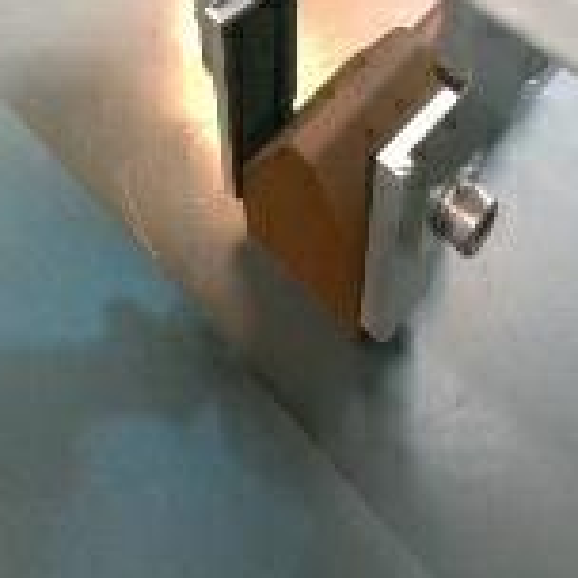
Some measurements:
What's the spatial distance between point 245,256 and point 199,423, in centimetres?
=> approximately 5.9 cm
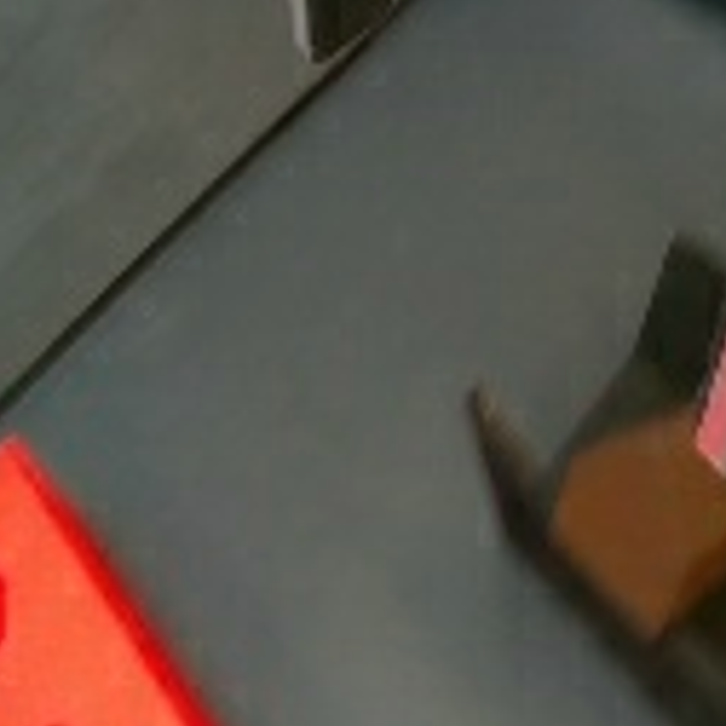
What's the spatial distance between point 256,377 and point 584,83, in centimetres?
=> approximately 18.7 cm
